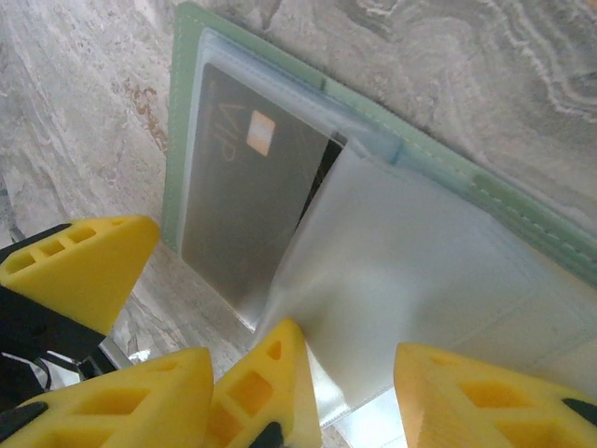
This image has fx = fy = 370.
nearer the camera? the surface at (157, 339) or the surface at (171, 115)
A: the surface at (157, 339)
B: the surface at (171, 115)
B

Find the real distance, not the image one, between the surface at (301, 425) and the surface at (152, 26).
A: 6 inches
B: 3 inches
C: 13 inches
A

distance from camera to the surface at (197, 194)?
A: 3 inches
B: 6 inches
B

Would you say the surface at (205, 24) or the surface at (301, 425) is farther from the camera?
A: the surface at (301, 425)
B: the surface at (205, 24)
B

